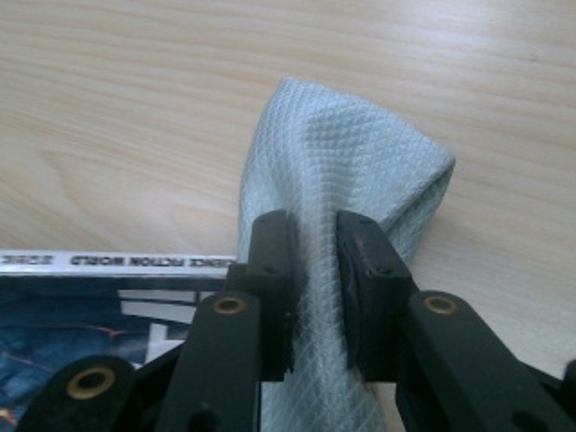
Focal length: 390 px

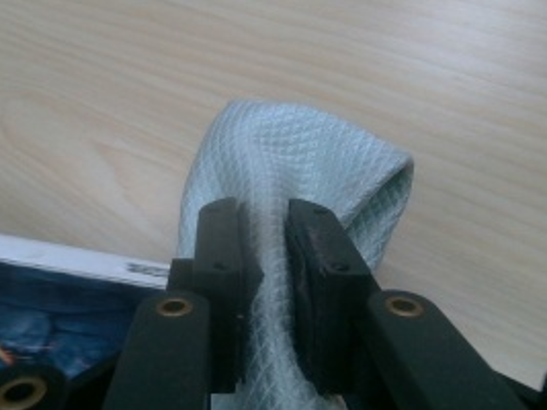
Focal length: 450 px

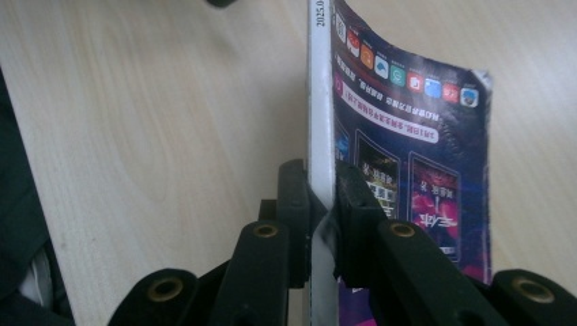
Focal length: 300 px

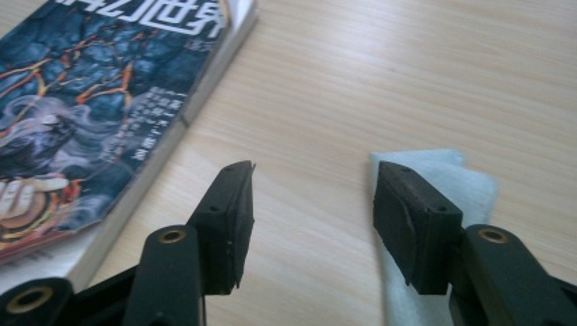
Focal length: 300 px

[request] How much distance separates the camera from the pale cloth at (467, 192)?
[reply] Approx. 17.4 cm
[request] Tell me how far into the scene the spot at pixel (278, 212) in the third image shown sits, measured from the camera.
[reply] Approx. 7.5 cm
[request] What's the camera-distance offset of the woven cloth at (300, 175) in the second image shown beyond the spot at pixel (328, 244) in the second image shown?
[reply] Approx. 2.8 cm
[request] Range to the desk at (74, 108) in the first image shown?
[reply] Approx. 20.8 cm
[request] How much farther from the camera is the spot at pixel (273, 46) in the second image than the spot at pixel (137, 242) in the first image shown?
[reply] 6.9 cm
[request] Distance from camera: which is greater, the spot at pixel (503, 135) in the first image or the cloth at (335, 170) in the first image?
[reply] The spot at pixel (503, 135) in the first image
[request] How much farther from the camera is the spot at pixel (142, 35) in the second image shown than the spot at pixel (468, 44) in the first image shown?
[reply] 6.8 cm
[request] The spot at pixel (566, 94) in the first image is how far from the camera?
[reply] Approx. 15.8 cm
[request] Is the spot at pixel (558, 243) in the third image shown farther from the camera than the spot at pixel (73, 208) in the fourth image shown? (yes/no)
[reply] Yes
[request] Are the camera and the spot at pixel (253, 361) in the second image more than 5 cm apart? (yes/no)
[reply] Yes
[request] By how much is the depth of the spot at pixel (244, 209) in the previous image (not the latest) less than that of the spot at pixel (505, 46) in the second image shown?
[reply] 3.5 cm
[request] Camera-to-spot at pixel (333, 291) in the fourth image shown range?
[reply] Approx. 15.9 cm
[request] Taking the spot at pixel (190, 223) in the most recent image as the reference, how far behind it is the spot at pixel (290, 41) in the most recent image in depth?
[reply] Approx. 17.8 cm
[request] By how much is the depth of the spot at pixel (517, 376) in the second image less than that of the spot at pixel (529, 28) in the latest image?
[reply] 10.8 cm
